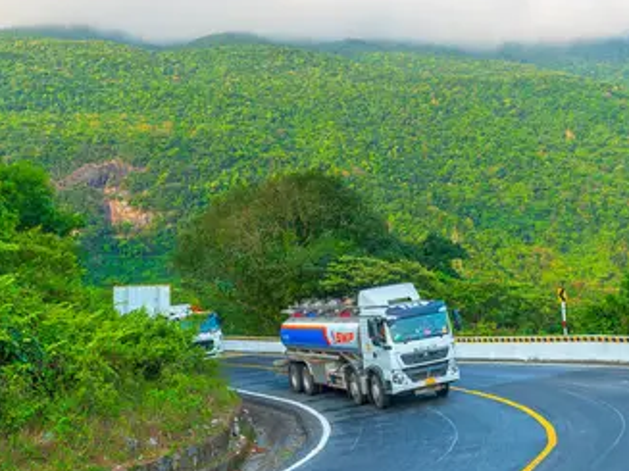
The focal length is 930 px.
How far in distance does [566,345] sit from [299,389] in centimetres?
997

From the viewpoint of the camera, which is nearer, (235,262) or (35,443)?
(35,443)

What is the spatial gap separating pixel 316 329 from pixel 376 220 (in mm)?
40154

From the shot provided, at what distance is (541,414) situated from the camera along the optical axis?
61.0 feet

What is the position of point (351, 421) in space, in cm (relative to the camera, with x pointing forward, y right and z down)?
(2121, 84, 419)

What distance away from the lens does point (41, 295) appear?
22.7m

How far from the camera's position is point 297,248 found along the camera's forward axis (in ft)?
207

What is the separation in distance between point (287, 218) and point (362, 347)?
44.0 m

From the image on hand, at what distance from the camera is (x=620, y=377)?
963 inches

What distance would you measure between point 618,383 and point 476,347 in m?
14.0

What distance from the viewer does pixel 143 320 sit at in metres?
20.3

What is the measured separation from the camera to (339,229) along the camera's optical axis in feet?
219

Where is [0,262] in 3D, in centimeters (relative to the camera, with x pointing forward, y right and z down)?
(2476, -801, 67)

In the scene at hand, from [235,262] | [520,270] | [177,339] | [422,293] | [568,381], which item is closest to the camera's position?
[177,339]

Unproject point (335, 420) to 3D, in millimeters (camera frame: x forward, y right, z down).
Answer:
(21933, 508, 4278)

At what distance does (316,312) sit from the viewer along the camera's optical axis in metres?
27.8

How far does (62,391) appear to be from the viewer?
1531 centimetres

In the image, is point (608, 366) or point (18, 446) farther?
point (608, 366)

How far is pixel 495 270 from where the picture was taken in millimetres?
77152

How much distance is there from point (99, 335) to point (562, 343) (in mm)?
19840

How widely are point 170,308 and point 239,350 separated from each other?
12.2 metres

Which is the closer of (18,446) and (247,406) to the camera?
(18,446)

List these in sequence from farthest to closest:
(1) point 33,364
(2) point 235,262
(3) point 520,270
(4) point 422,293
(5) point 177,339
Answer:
(3) point 520,270, (2) point 235,262, (4) point 422,293, (5) point 177,339, (1) point 33,364
